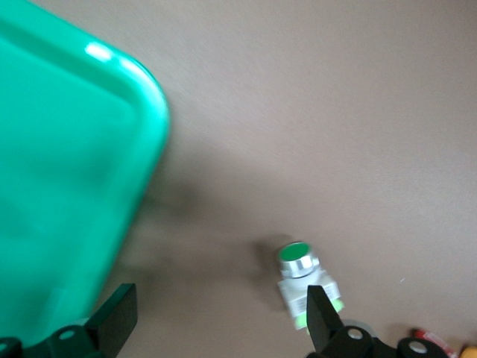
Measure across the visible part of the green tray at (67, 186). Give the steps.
Actual size: about 17.6 cm
Edge pixels: (84, 31), (84, 318)
Size in the image = 318 - 31 = 287 px
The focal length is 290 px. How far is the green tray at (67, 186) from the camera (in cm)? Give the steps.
Distance = focal length * actual size / size in the image = 290 * 17.6 / 287 = 17.8 cm
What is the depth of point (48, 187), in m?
0.19
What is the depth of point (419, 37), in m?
0.22
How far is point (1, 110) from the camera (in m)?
0.18
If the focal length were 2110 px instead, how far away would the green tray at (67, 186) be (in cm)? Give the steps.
Distance = focal length * actual size / size in the image = 2110 * 17.6 / 287 = 129.4 cm
